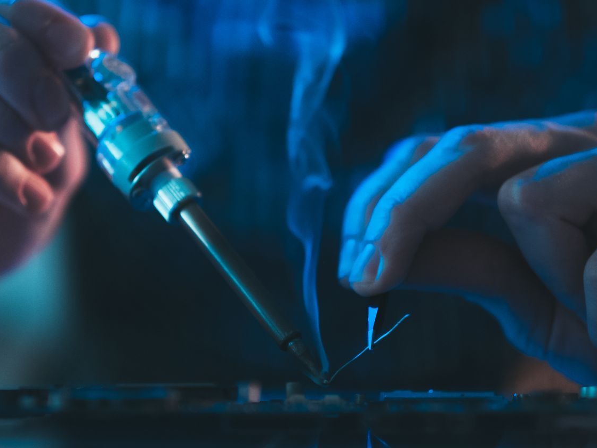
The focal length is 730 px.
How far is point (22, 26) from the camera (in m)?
0.308
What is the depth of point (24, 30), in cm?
30.8
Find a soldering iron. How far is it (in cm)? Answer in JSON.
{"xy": [164, 184], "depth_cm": 23.8}
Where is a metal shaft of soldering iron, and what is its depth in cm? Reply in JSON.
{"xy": [249, 286], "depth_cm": 22.1}
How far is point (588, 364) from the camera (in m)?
0.319
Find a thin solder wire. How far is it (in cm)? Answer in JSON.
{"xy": [366, 347], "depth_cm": 26.4}
